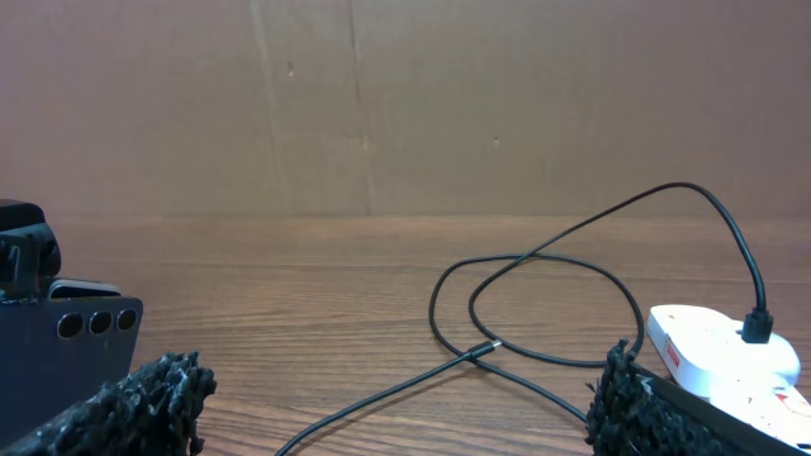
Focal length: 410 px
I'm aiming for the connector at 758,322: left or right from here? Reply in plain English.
Right, that's it.

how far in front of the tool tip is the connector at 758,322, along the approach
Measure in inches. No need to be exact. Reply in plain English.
6 inches from the fingertips.

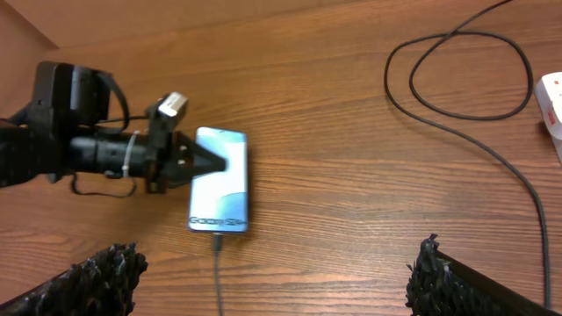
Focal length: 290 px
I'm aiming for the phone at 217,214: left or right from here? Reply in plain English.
Left, that's it.

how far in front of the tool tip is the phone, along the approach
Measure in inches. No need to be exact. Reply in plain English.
9 inches from the fingertips.

